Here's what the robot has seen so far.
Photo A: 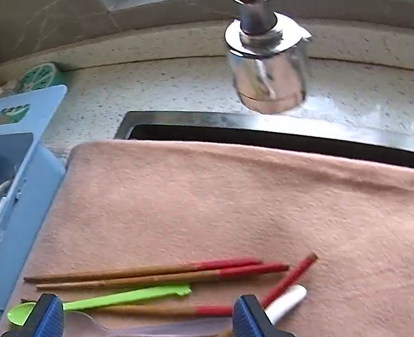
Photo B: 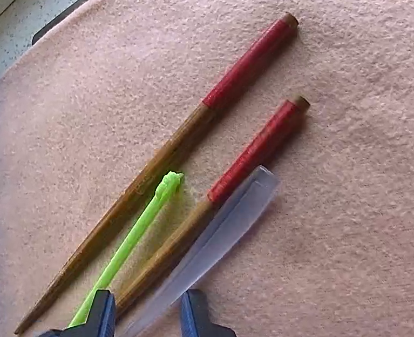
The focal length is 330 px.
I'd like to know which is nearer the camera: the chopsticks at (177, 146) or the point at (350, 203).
I'd say the point at (350, 203).
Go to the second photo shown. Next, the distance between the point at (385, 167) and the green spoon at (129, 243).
Around 96 millimeters, point to point.
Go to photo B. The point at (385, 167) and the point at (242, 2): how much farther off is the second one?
The point at (242, 2) sits 33 millimeters further back.
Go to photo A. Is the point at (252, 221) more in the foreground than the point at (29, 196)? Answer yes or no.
yes
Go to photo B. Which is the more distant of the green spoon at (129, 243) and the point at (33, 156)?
The point at (33, 156) is farther.
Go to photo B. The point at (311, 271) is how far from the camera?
It's roughly 98 millimeters from the lens.
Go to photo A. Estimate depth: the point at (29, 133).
Maybe 308 millimeters.
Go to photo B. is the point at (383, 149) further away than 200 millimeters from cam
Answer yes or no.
no
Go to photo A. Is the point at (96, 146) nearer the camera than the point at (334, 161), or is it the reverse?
The point at (334, 161) is closest.
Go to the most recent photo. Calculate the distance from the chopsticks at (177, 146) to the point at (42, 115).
Looks like 99 millimeters.
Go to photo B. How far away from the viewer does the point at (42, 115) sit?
Maybe 175 millimeters.
